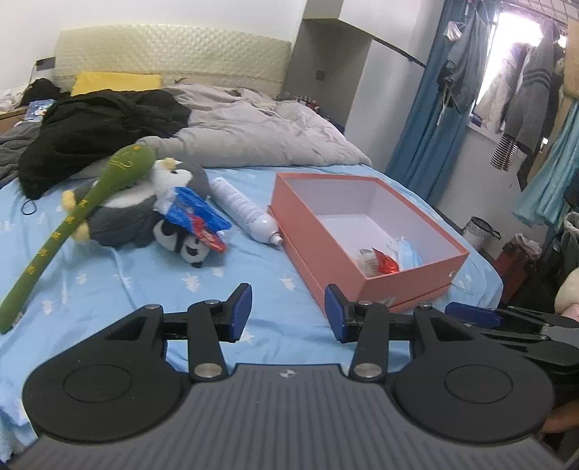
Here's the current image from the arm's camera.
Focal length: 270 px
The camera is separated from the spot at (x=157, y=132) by 68.1cm.
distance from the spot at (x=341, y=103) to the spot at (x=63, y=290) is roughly 221.6cm
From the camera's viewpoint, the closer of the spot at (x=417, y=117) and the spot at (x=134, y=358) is the spot at (x=134, y=358).
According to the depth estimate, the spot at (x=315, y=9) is 156.3cm from the camera.
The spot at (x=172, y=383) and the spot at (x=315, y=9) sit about 228.7cm from each other.
